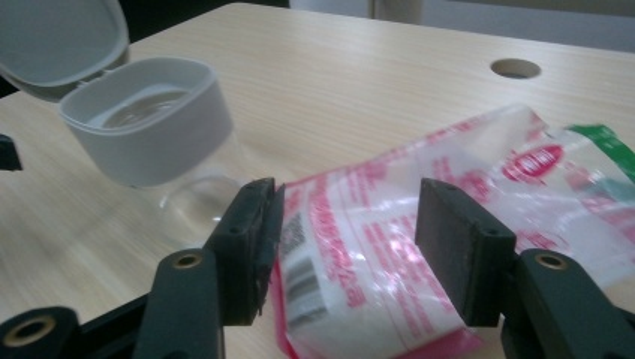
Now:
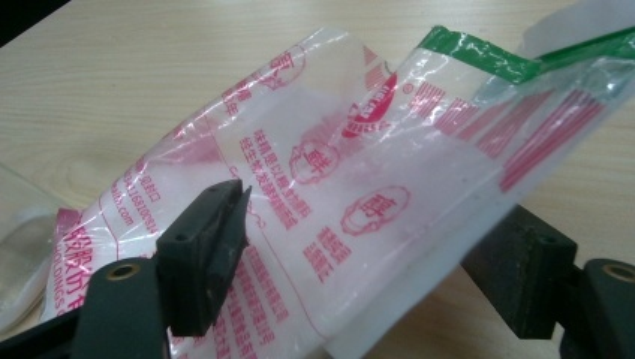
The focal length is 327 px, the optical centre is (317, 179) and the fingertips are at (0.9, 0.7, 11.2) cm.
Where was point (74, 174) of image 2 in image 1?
[243, 154]
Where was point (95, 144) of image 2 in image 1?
[252, 135]
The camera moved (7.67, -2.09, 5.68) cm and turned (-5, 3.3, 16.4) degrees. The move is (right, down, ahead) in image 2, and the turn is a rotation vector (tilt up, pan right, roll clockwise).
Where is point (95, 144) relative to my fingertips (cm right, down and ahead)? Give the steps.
Same point in image 1: (252, 135)
Lens distortion: small
With the camera's turn undone = (252, 135) rotated by (5, -3.3, -16.4) degrees = (217, 129)
Shift in x = 217 - 95 = 122 px
Pixels from centre = 217 - 317 = -100 px
Depth = (focal length * move right - pixels from centre * move ahead) / shift = (327 * 7.67 - (-100) * 5.68) / 122 = (2508.09 - (-568)) / 122 = 3076.09 / 122 = 25.2 cm
Right of the camera: about -17.3 cm
Down from the camera: about -2.7 cm
From the fingertips = (right, down, depth) - fingertips = (-17.3, -2.7, 25.2) - (0.9, 0.7, 11.2) = (-18.2, -3.4, 14.0) cm
Between the fingers? no
